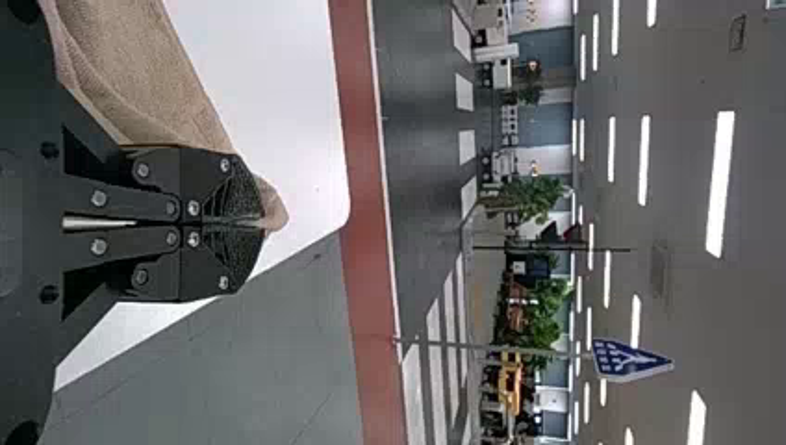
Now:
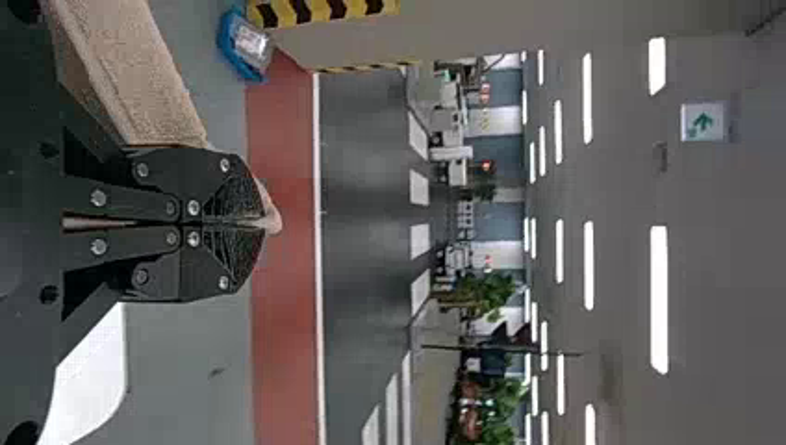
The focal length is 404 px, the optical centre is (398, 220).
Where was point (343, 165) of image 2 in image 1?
[396, 71]
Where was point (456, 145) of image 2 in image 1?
[501, 43]
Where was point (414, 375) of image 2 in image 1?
[466, 273]
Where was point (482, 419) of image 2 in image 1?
[528, 316]
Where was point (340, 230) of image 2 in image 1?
[397, 138]
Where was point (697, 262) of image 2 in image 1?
[767, 144]
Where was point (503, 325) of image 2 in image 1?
[552, 225]
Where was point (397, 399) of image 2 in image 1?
[453, 294]
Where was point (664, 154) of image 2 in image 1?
[741, 30]
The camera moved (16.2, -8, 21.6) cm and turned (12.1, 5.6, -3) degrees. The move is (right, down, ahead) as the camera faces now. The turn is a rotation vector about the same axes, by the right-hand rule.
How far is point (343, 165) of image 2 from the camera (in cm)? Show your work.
Match in image 1: (396, 71)
Lens distortion: small
With the camera's turn undone = (396, 71) rotated by (-12.1, -5.6, 3) degrees = (363, 161)
Shift in x = 363 - 343 = 20 px
Pixels from centre = 363 - 398 = -35 px
Depth = (focal length · move right - pixels from centre · move ahead) / shift = (404 · 16.2 - (-35) · 21.6) / 20 = (6544.8 - (-756)) / 20 = 7300.8 / 20 = 365.0 cm
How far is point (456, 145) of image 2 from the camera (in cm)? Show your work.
Match in image 1: (501, 43)
Lens distortion: small
With the camera's turn undone = (501, 43) rotated by (-12.1, -5.6, 3) degrees = (461, 144)
Shift in x = 461 - 456 = 5 px, too small to triangulate
Depth ≈ 920.9 cm
